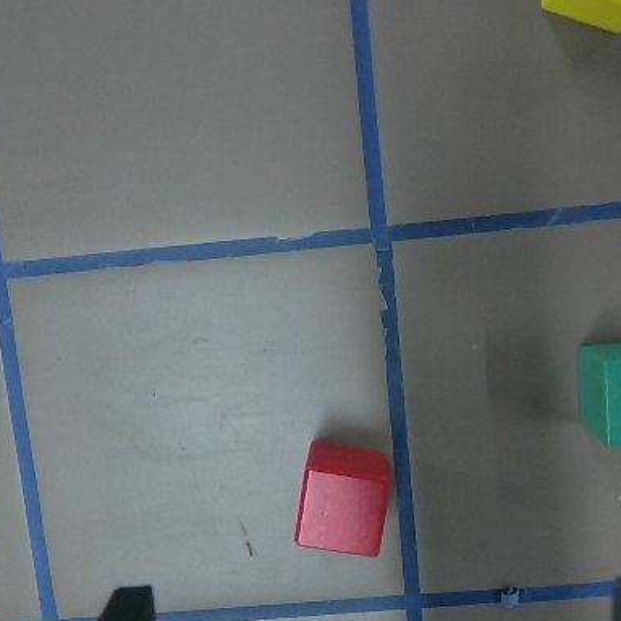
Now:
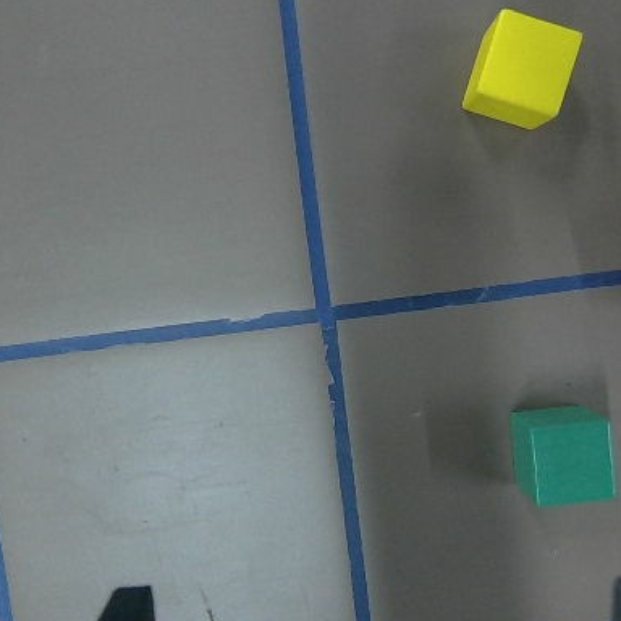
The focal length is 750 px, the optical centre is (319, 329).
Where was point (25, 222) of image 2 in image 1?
[61, 126]
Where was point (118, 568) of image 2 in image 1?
[154, 495]
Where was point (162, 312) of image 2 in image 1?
[205, 228]
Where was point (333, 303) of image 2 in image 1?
[390, 222]
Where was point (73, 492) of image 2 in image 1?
[109, 416]
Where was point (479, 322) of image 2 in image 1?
[549, 247]
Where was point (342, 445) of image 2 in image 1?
[393, 376]
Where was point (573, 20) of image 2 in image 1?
out of view
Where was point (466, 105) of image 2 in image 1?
[545, 5]
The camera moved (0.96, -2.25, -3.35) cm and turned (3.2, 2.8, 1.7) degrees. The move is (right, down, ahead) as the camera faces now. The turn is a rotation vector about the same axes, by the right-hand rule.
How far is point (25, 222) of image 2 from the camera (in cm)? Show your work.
Match in image 1: (61, 126)
Lens distortion: small
With the camera's turn undone = (61, 126) rotated by (-3.2, -2.8, -1.7) degrees = (18, 175)
Parallax in y = 175 − 222 = -47 px
Pixels from centre = 175 − 329 = -154 px
Depth = (focal length × move down − pixels from centre × move ahead) / parallax = (750 × (-2.25) − (-154) × (-3.35)) / (-47) = (-1687.5 − 515.9) / (-47) = -2203.4 / (-47) = 46.9 cm
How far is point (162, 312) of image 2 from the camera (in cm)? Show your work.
Match in image 1: (205, 228)
Lens distortion: small
With the camera's turn undone = (205, 228) rotated by (-3.2, -2.8, -1.7) degrees = (166, 274)
Parallax in y = 274 − 312 = -38 px
Pixels from centre = 274 − 329 = -55 px
Depth = (focal length × move down − pixels from centre × move ahead) / parallax = (750 × (-2.25) − (-55) × (-3.35)) / (-38) = (-1687.5 − 184.25) / (-38) = -1871.75 / (-38) = 49.3 cm
